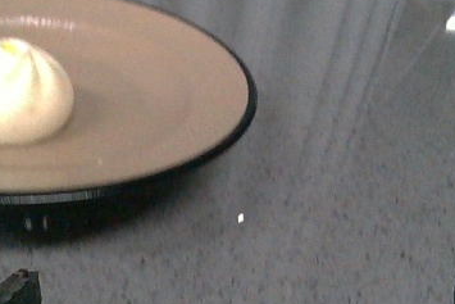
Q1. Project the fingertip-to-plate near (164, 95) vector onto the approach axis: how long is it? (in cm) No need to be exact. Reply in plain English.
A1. 20 centimetres along the approach axis.

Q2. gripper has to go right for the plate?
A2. no

